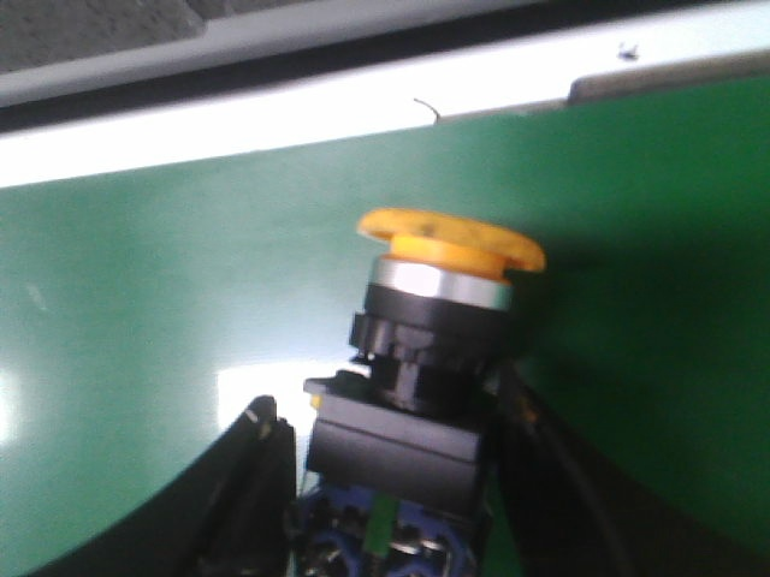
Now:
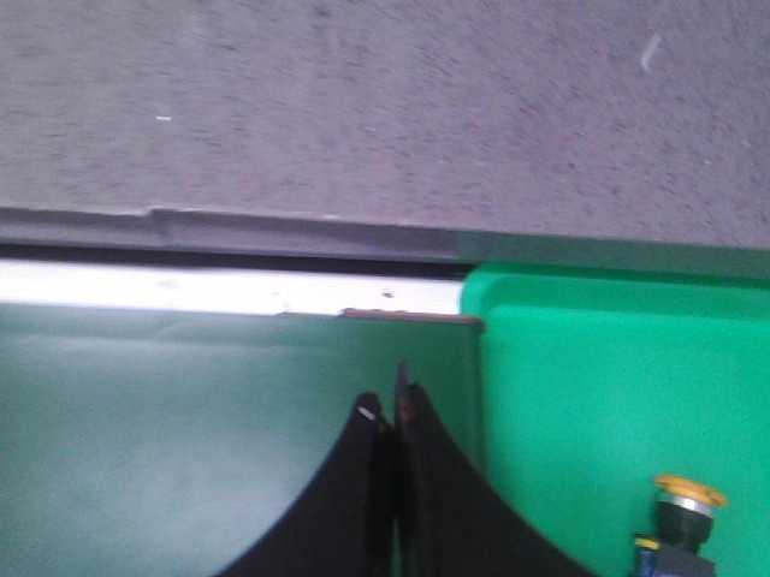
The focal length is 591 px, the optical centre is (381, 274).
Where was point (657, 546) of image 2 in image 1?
out of view
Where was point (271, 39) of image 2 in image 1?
out of view
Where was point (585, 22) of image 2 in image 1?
out of view
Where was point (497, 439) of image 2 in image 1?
out of view
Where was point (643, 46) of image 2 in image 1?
out of view
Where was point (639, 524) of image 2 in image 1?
out of view
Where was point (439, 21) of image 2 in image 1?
out of view
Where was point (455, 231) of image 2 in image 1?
out of view
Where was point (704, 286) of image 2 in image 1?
out of view
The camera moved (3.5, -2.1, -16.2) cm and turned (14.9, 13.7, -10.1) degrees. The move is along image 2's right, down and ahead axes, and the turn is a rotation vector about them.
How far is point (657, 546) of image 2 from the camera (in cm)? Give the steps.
Match in image 1: out of view, so can't triangulate
Depth by eye ≈ 32.5 cm
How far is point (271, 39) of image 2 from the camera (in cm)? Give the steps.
Match in image 1: out of view, so can't triangulate
Depth by eye ≈ 36.8 cm
